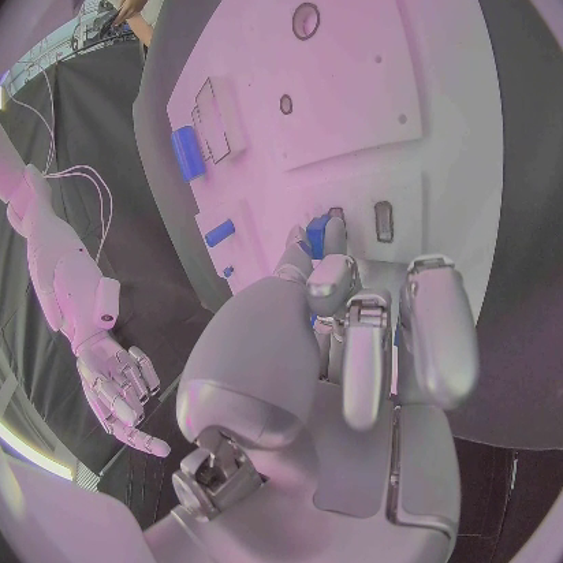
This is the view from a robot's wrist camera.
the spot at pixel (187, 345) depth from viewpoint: 49.5 in
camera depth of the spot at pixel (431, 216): 3.6 in
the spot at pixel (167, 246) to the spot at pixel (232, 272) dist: 34.7 in
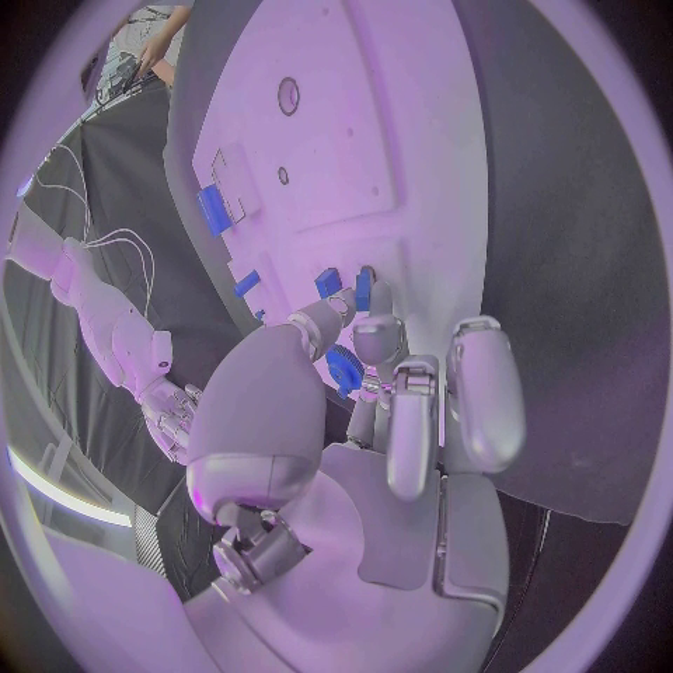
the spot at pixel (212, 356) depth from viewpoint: 42.4 in
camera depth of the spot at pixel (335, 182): 4.2 in
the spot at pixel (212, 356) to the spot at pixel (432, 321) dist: 51.5 in
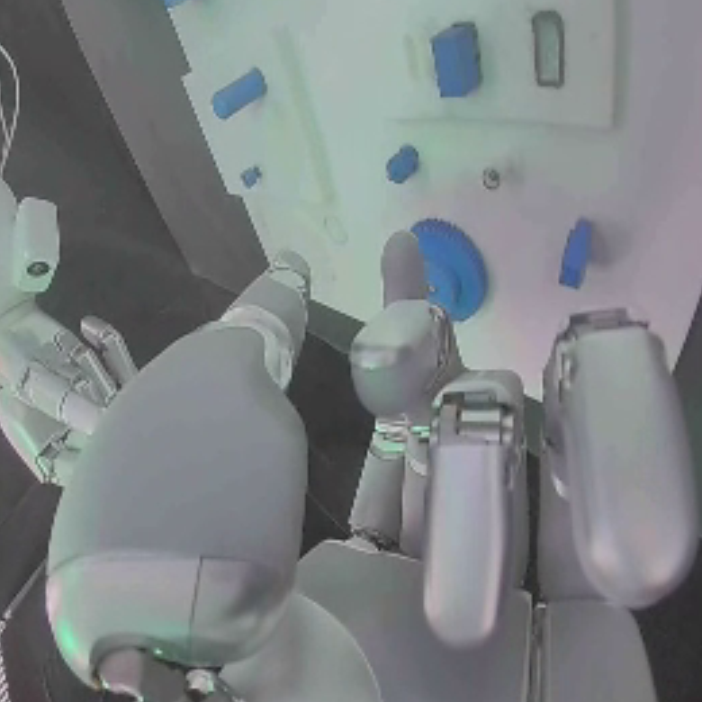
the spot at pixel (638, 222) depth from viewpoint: 5.2 in
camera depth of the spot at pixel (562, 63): 4.4 in
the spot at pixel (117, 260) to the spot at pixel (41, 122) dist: 16.2 in
